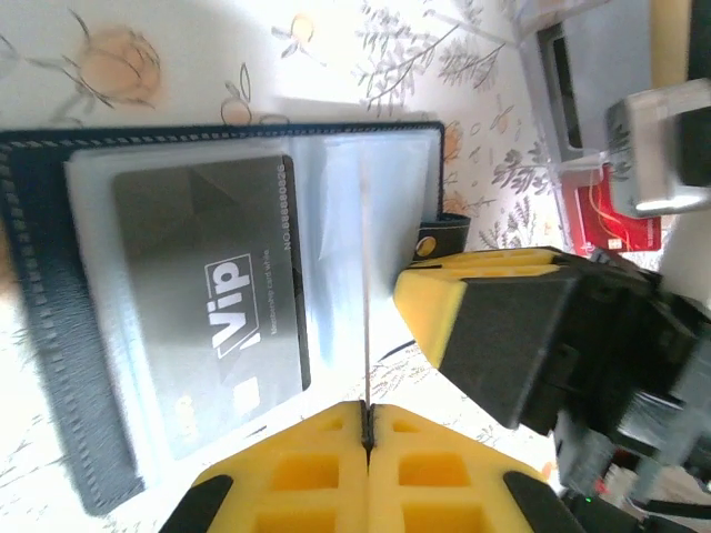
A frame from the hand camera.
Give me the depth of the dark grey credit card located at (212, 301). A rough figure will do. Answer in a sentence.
The range from the camera to the dark grey credit card located at (212, 301) is 13 centimetres.
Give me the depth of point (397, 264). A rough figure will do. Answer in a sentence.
The range from the camera to point (397, 264) is 18 centimetres.
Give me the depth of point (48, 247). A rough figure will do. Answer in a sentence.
The range from the camera to point (48, 247) is 10 centimetres.
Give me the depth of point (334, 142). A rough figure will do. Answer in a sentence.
The range from the camera to point (334, 142) is 15 centimetres.
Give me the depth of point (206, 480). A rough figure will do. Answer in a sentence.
The range from the camera to point (206, 480) is 6 centimetres.
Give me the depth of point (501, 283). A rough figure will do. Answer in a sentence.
The range from the camera to point (501, 283) is 14 centimetres.
